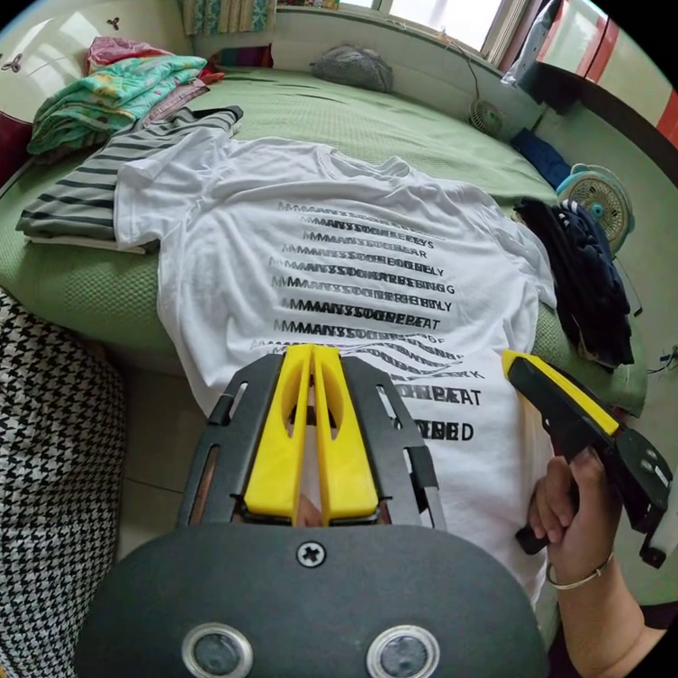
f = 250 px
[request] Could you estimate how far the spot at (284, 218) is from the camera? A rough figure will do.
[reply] 12 in
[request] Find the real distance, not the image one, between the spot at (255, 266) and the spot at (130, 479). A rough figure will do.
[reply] 25 in
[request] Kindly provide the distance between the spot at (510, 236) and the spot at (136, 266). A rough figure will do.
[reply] 24 in
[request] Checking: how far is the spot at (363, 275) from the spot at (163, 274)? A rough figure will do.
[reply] 9 in
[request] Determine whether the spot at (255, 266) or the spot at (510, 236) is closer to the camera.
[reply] The spot at (255, 266)
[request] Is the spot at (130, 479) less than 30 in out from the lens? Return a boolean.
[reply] True
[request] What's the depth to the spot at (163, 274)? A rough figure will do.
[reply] 9 in
